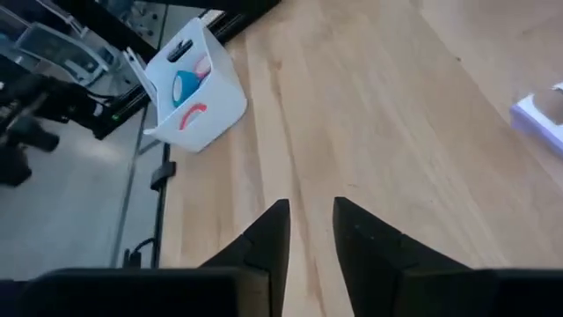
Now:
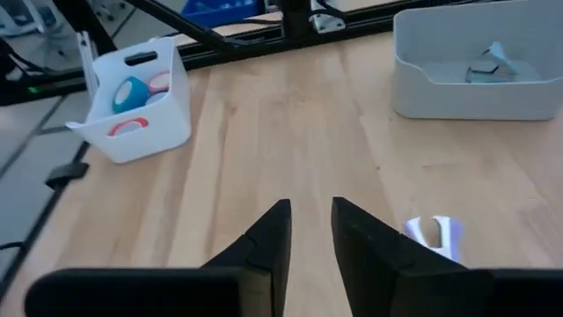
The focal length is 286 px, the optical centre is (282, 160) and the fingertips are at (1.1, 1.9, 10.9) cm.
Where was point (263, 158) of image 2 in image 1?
[323, 97]
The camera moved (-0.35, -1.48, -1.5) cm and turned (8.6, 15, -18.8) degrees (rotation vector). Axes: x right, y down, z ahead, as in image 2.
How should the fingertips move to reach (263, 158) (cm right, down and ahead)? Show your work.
Same point in image 1: (323, 97)
Lens distortion: small, but the shift is too small to rely on once the turn is undone
Estimated depth ≈ 36.5 cm
Right of the camera = (x − centre x) × depth / focal length = (263 − 282) × 36.5 / 286 = -2.4 cm
Down from the camera = (y − centre y) × depth / focal length = (158 − 160) × 36.5 / 286 = -0.3 cm
From the fingertips = (right, down, depth) − fingertips = (-2.4, -0.3, 36.5) − (1.1, 1.9, 10.9) = (-3.5, -2.2, 25.6) cm
Between the fingers? no
